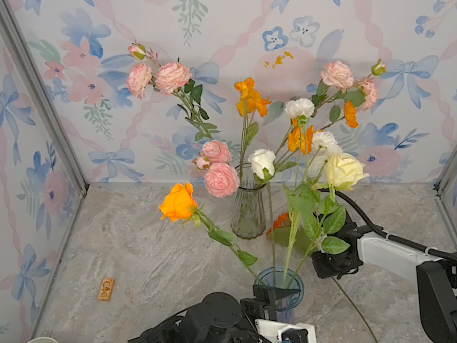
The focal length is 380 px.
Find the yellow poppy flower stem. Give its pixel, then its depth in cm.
(250, 102), 86.3 cm
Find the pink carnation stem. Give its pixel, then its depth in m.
(221, 179), 0.776 m
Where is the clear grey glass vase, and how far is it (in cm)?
(248, 214), 102.7 cm
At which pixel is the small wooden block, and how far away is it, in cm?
(107, 285), 98.7 cm
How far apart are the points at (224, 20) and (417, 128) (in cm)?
63.3
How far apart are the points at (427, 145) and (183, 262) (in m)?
0.81
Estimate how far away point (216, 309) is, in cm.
50.1
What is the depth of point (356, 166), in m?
0.63
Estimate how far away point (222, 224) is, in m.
1.14
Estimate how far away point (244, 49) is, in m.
0.93
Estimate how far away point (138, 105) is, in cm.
104.6
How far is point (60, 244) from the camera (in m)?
1.15
